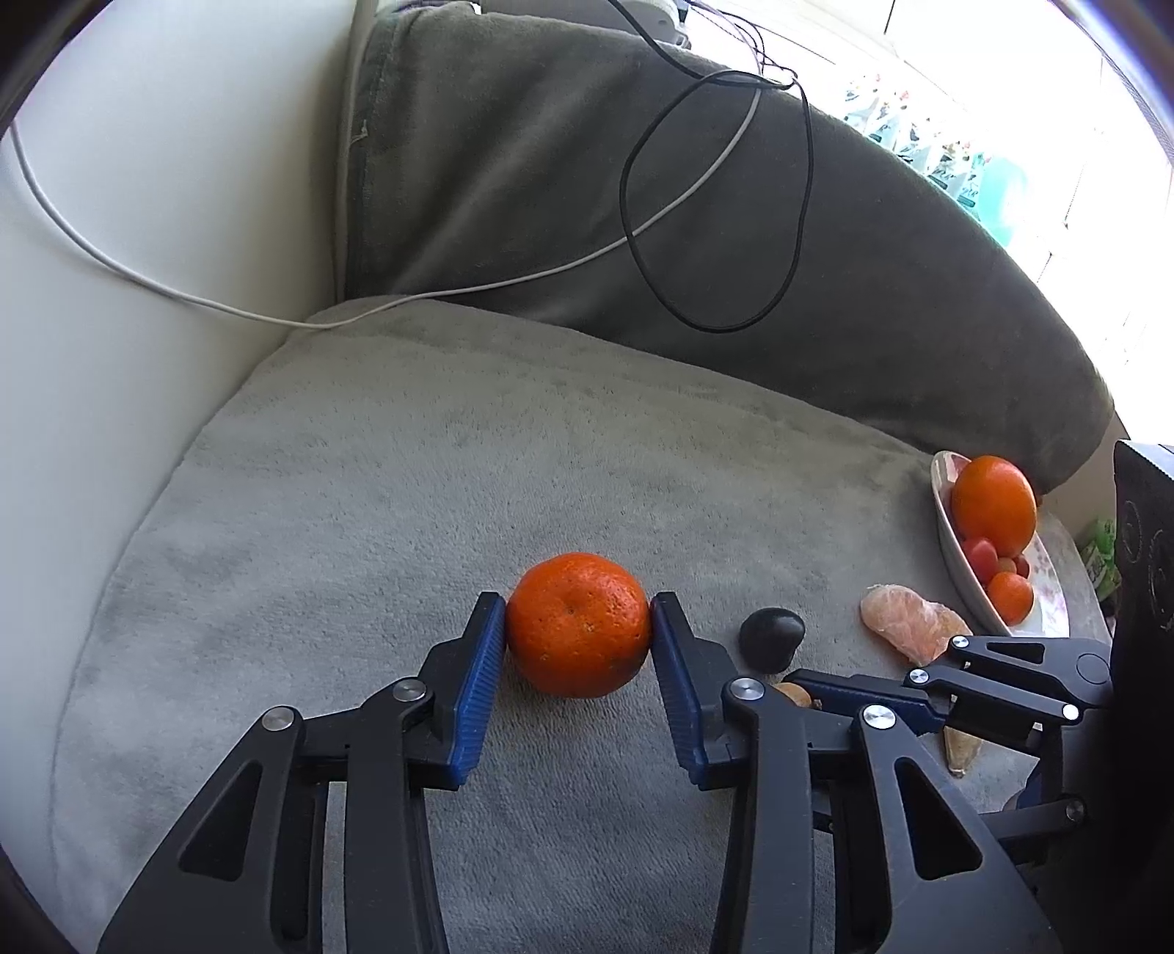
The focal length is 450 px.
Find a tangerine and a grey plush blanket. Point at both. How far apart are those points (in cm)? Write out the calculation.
Tangerine: pixel (577, 610), depth: about 11.1 cm
Grey plush blanket: pixel (389, 472), depth: about 16.6 cm
Difference in the image plane: about 8.2 cm
Depth difference = 16.6 - 11.1 = 5.5 cm
Total distance = sqrt(difference in the image plane^2 + depth difference^2) = sqrt(8.2^2 + 5.5^2) = 9.9 cm
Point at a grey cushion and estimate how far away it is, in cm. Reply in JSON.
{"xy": [503, 127], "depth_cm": 18.6}
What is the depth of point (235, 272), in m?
0.15
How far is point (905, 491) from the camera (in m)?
0.24
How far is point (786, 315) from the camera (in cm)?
26.5
